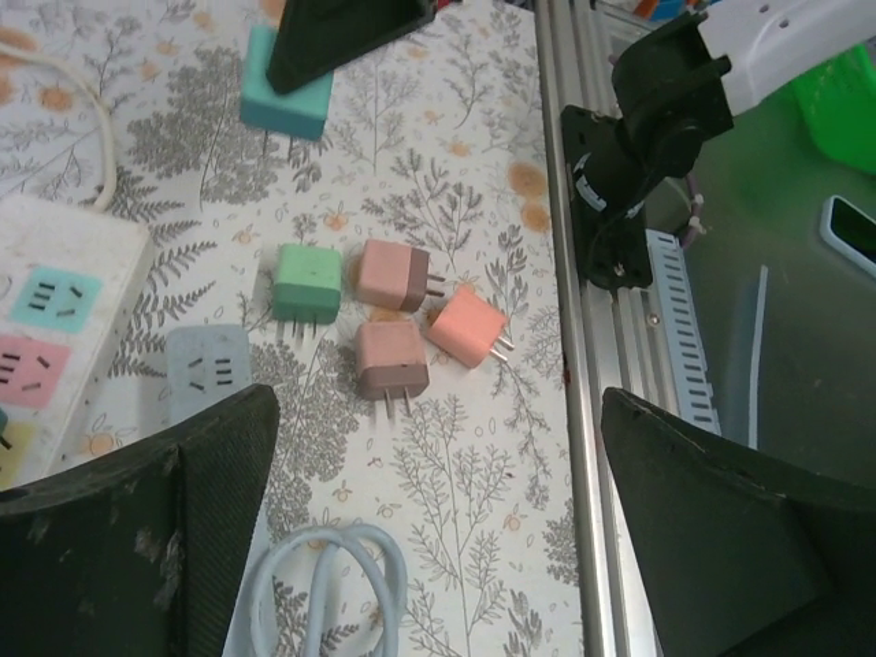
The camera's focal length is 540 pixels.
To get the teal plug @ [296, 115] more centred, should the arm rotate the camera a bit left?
yes
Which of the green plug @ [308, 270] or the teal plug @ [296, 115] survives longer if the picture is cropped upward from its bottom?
the teal plug
